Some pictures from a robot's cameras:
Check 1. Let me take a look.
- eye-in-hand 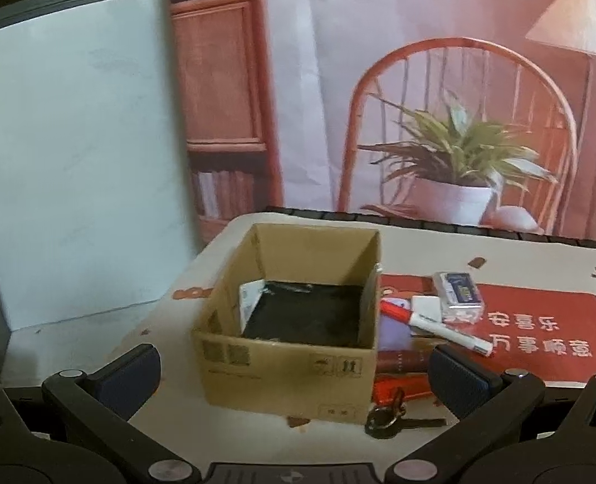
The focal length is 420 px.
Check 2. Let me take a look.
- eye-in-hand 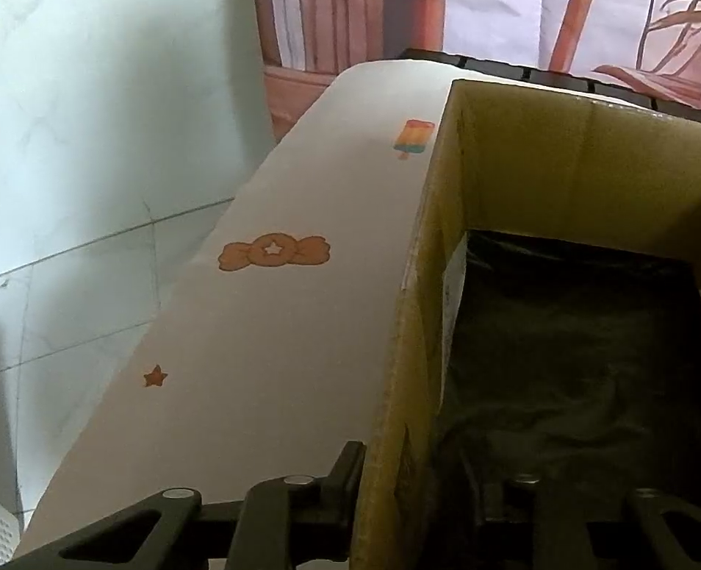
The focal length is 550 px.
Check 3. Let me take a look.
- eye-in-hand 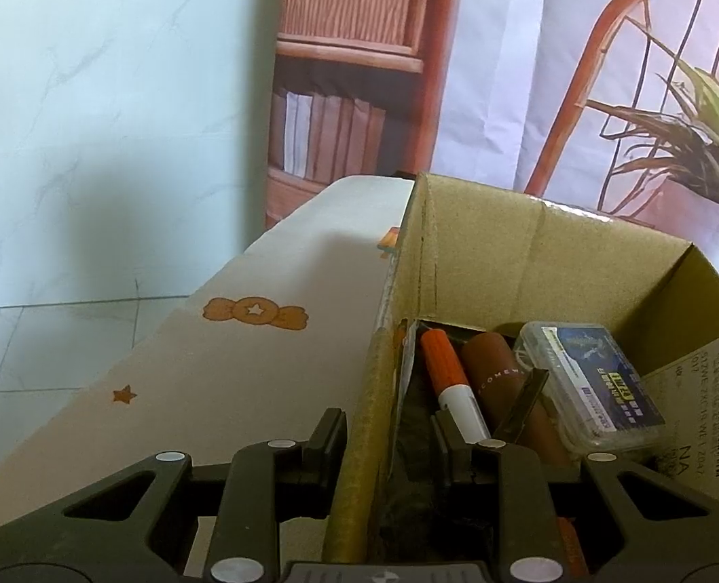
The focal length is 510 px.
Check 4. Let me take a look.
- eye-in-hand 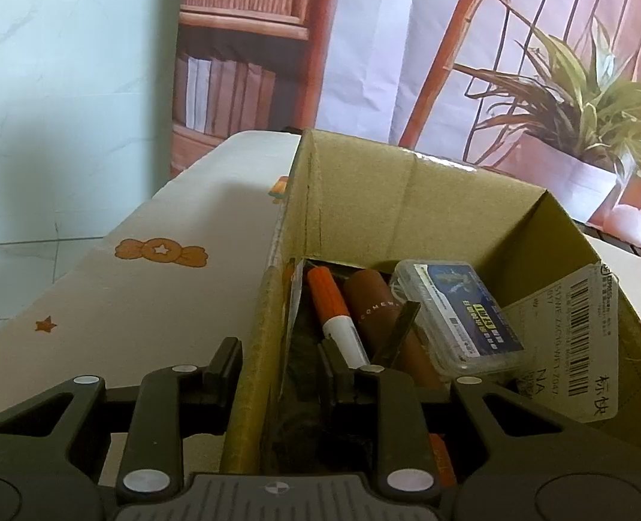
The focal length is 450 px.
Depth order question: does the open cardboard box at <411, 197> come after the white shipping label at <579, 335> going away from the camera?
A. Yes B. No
A
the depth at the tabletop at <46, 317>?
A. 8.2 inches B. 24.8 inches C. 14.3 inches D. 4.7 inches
A
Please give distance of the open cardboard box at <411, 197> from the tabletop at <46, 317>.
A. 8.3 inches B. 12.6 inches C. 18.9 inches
A
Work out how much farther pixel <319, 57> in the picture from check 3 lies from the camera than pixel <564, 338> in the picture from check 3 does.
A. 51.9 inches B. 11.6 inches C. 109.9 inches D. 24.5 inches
B
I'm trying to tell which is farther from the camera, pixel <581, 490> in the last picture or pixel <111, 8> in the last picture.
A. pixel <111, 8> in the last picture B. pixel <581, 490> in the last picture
A
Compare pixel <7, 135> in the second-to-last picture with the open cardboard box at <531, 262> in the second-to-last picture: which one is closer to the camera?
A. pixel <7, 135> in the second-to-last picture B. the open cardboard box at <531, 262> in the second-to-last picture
B
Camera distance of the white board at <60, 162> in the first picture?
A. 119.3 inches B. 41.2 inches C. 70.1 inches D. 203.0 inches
B
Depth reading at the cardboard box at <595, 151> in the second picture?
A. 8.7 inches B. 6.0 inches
A
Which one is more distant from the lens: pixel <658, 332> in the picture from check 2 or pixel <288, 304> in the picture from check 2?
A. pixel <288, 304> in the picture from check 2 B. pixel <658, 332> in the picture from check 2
A
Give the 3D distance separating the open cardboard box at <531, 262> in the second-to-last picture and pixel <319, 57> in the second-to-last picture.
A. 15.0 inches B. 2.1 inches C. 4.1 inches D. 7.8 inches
A
